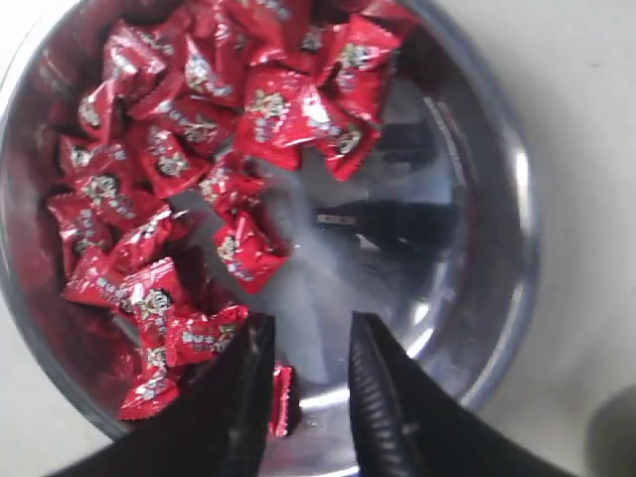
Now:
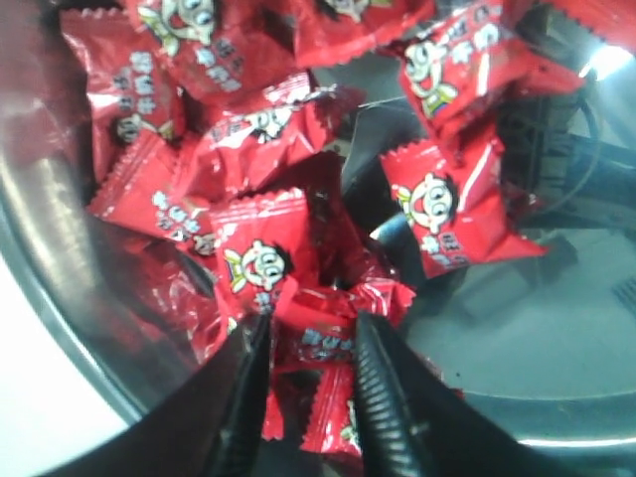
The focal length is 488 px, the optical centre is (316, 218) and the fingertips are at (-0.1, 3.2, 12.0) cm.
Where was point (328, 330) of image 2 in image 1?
[196, 331]
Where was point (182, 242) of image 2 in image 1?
[115, 305]
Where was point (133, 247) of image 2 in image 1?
[93, 326]
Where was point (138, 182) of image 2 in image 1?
[88, 274]
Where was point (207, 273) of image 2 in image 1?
[134, 330]
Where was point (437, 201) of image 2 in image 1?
[229, 246]
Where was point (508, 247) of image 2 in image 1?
[265, 258]
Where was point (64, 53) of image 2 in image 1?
[47, 216]
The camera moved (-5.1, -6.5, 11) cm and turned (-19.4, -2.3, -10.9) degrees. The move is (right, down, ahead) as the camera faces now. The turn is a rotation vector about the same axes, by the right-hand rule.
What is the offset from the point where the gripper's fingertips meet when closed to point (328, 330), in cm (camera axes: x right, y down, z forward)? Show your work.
Same point in image 1: (196, 331)
Lens distortion: small
With the camera's turn undone = (196, 331) rotated by (19.4, 2.3, 10.9) degrees = (215, 142)
Shift in y = 142 - 330 = -188 px
Pixels from centre = 142 - 218 = -76 px
Depth = (focal length * move down - pixels from centre * move ahead) / shift = (488 * (-6.5) - (-76) * 11) / (-188) = (-3172 - (-836)) / (-188) = -2336 / (-188) = 12.4 cm
Right of the camera = (x - centre x) * depth / focal length = (328 - 316) * 12.4 / 488 = 0.3 cm
Down from the camera = (y - centre y) * depth / focal length = (330 - 218) * 12.4 / 488 = 2.8 cm
From the fingertips = (right, down, depth) - fingertips = (0.3, 2.8, 12.4) - (-0.1, 3.2, 12.0) = (0.4, -0.4, 0.4) cm
If I closed now, would that point be between the fingertips? yes
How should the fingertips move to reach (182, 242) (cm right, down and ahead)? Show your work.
Same point in image 1: (115, 305)
Lens distortion: small
With the camera's turn undone = (115, 305) rotated by (19.4, 2.3, 10.9) degrees = (139, 101)
Shift in y = 101 - 242 = -141 px
Pixels from centre = 101 - 218 = -117 px
Depth = (focal length * move down - pixels from centre * move ahead) / shift = (488 * (-6.5) - (-117) * 11) / (-141) = (-3172 - (-1287)) / (-141) = -1885 / (-141) = 13.4 cm
Right of the camera = (x - centre x) * depth / focal length = (182 - 316) * 13.4 / 488 = -3.7 cm
Down from the camera = (y - centre y) * depth / focal length = (242 - 218) * 13.4 / 488 = 0.7 cm
From the fingertips = (right, down, depth) - fingertips = (-3.7, 0.7, 13.4) - (-0.1, 3.2, 12.0) = (-3.6, -2.5, 1.4) cm
If I closed now, would that point be between the fingertips? no
